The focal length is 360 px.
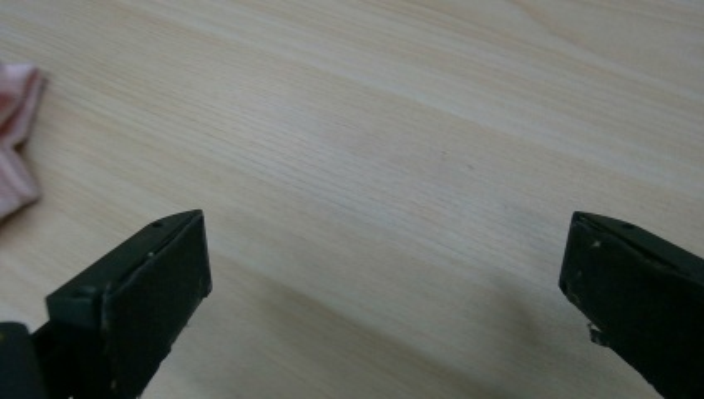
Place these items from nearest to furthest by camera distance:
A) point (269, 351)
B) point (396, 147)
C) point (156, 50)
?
point (269, 351) → point (396, 147) → point (156, 50)

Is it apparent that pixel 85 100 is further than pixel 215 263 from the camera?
Yes

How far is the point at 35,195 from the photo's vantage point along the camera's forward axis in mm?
135

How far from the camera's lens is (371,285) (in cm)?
11.4

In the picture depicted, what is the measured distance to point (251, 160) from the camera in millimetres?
134

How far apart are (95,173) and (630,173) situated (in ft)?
0.632

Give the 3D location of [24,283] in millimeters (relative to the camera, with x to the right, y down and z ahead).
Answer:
(-112, 29, 122)

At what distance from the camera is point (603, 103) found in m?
0.132

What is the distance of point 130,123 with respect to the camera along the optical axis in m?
0.144

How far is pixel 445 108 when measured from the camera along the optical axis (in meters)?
0.136

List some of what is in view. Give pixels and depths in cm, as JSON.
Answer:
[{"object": "sock", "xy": [17, 142], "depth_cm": 14.0}]

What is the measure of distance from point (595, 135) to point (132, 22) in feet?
0.661

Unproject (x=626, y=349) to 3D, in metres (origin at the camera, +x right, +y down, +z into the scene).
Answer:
(0.053, 0.029, 0.069)

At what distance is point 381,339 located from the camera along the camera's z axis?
108 millimetres

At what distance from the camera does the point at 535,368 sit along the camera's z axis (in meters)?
0.102

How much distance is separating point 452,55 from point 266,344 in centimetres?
12.7

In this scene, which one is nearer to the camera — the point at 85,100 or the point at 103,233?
the point at 103,233

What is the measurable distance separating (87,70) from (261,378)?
0.492 ft
